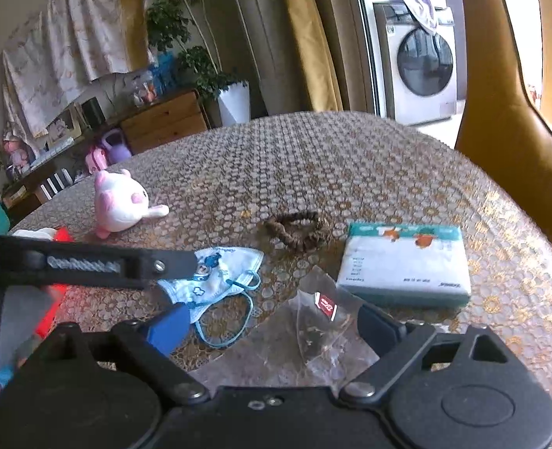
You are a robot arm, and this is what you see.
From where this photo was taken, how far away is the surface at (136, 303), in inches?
Its depth is about 11.6 inches.

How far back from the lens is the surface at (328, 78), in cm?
It's 145.1 centimetres away.

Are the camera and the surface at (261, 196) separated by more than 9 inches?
Yes.

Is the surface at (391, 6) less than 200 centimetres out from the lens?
Yes.

